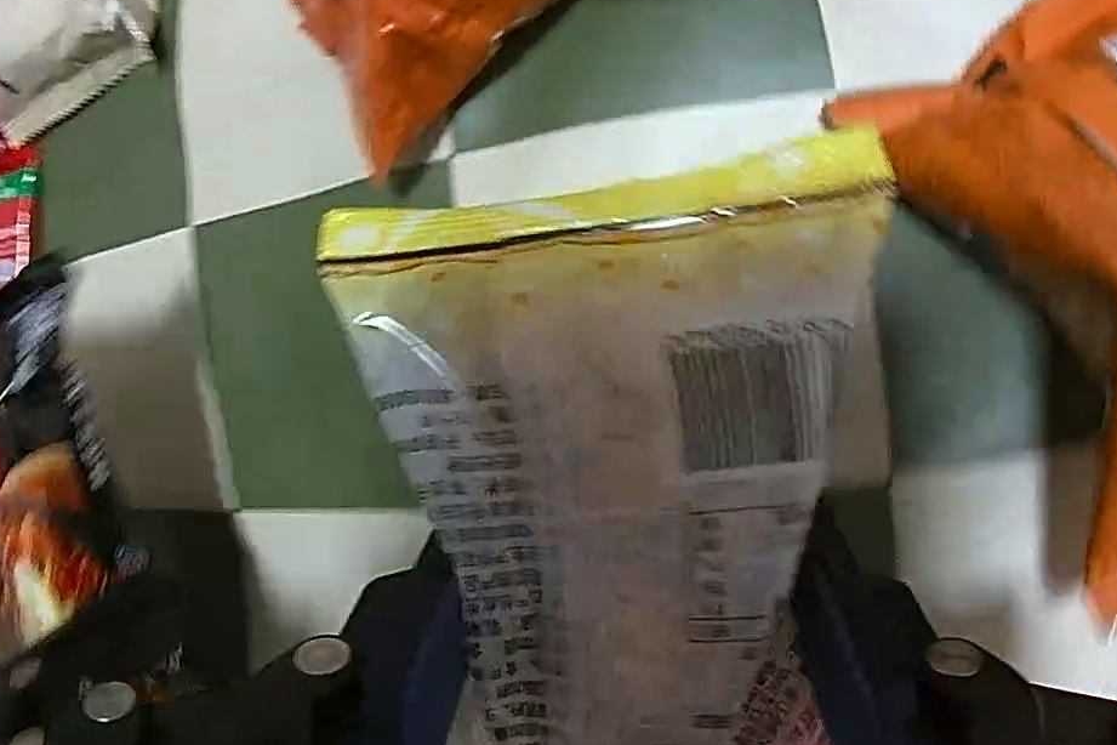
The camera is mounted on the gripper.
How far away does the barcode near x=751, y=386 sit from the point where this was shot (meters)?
I'd estimate 0.087 m.
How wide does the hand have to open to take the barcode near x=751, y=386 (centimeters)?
1.9 cm, roughly.
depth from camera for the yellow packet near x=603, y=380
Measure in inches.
The yellow packet near x=603, y=380 sits about 3.5 in away.
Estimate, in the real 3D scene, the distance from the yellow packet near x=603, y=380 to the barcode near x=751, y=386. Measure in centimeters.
It comes to 1.7 cm.
